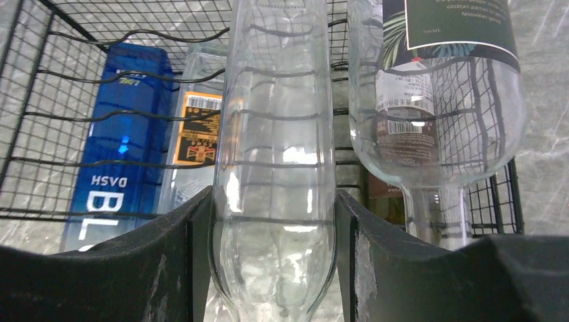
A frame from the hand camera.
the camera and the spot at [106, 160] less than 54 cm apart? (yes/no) Yes
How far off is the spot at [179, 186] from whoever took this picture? 25.6 cm
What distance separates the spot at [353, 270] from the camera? 10.8 cm
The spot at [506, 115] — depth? 14.3 cm
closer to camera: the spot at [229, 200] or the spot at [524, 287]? The spot at [524, 287]
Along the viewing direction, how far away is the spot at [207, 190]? 14.2 cm
